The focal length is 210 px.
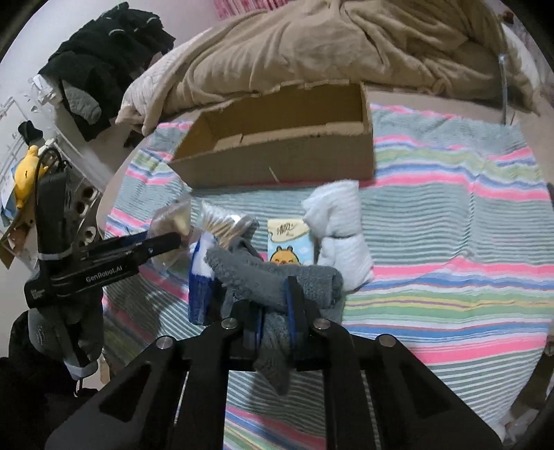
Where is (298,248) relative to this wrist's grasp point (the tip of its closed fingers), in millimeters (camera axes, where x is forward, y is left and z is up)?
(54, -20, 18)

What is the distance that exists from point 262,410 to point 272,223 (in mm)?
163

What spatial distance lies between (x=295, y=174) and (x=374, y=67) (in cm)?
33.9

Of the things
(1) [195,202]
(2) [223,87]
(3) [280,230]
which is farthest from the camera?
(2) [223,87]

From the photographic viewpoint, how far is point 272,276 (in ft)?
0.369

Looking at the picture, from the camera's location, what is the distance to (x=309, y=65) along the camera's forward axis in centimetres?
37.4

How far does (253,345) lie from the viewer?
0.231 feet

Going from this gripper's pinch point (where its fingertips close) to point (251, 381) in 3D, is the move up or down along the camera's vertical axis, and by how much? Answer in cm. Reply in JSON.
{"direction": "down", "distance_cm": 8.4}

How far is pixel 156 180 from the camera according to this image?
392 millimetres

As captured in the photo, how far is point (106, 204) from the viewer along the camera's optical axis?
0.527 metres

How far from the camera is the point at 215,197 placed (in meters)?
0.277

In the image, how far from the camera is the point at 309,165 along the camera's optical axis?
0.211m

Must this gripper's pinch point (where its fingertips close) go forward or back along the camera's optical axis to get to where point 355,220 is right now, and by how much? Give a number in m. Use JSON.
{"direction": "forward", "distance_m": 0.026}

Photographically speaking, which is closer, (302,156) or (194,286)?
(194,286)

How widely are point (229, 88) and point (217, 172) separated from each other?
16.24 inches

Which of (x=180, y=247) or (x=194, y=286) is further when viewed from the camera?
(x=180, y=247)

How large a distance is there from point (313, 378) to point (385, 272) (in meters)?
0.105

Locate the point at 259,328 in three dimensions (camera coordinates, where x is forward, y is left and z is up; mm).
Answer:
(82, 6, -43)

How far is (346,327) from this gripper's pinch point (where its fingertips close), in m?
0.062

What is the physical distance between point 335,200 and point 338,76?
39.4 cm

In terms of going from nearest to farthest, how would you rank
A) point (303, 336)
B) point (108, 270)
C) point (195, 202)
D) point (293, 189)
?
point (303, 336) < point (108, 270) < point (293, 189) < point (195, 202)

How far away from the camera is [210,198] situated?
281 millimetres

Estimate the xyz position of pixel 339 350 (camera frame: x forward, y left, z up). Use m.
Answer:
(0.061, -0.022, -0.041)

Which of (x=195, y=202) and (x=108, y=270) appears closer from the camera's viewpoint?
(x=108, y=270)

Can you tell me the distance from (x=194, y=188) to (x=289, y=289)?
0.255 m

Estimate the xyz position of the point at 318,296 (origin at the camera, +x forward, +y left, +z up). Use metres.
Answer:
(0.119, -0.026, -0.041)

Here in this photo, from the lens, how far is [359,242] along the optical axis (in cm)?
15.9
